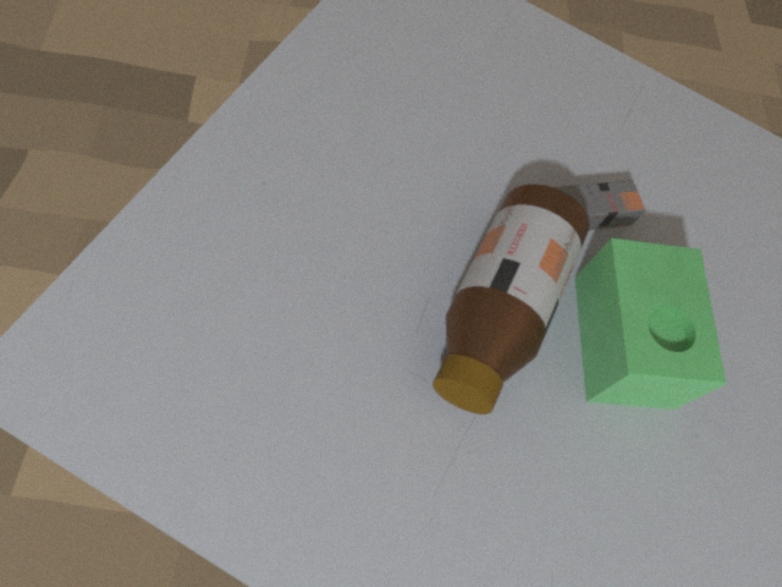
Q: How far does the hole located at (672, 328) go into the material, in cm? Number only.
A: 0.8
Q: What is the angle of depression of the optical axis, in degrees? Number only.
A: 63
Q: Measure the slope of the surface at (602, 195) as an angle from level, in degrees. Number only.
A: 0
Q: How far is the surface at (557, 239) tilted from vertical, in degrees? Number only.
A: 72
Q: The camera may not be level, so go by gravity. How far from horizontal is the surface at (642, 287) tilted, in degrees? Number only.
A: 0
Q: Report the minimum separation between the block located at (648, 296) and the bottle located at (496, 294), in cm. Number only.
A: 0.8
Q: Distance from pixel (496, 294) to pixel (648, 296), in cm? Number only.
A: 7.7
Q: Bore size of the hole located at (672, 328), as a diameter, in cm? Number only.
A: 2.4
